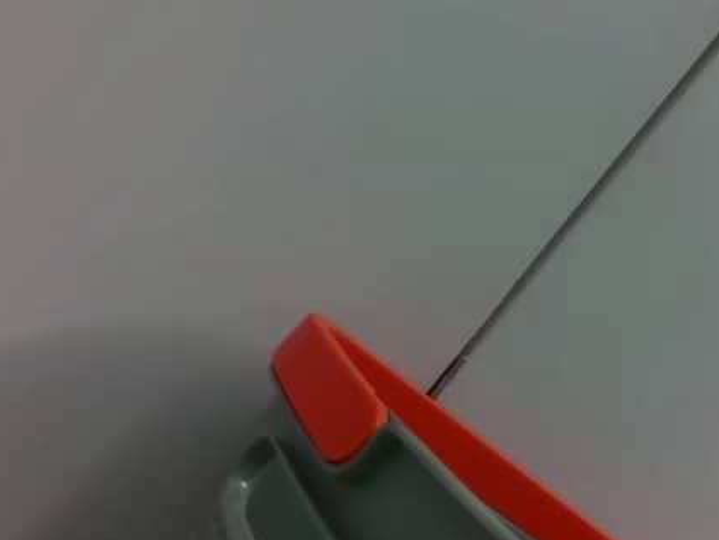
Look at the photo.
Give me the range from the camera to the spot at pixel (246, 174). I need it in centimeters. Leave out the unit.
43.5
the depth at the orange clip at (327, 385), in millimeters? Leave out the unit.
332
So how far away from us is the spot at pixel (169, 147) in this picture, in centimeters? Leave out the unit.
42.1
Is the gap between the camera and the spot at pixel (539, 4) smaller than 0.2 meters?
No
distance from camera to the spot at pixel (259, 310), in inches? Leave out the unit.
17.8
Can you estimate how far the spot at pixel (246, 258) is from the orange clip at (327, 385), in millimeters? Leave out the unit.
125
